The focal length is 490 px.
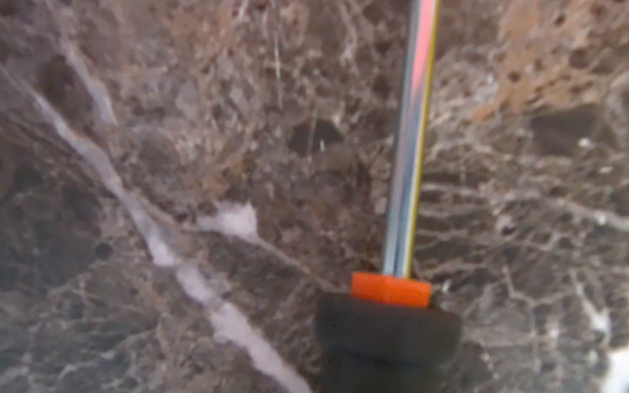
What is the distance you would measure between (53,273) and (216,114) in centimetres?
4.4

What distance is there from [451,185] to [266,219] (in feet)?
0.12

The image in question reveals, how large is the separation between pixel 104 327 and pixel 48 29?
5.6cm

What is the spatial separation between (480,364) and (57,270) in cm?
8.6

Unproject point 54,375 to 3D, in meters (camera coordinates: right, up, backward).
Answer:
(-0.053, -0.035, -0.099)

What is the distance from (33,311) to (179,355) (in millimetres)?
31

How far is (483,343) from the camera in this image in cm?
8.9

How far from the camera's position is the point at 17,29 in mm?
106

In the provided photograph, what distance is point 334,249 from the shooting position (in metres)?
0.09

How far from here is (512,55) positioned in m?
0.09

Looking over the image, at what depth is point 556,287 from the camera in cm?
8.9

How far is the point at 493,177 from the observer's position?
92mm

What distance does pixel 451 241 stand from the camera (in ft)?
0.30

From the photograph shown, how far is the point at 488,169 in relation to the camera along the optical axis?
0.303ft

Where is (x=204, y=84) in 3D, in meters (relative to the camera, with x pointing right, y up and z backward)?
(-0.021, 0.019, -0.100)

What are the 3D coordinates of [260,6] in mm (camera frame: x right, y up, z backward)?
(-10, 33, -100)

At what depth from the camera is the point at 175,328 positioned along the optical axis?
9.7 centimetres

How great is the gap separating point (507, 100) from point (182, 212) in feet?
0.21
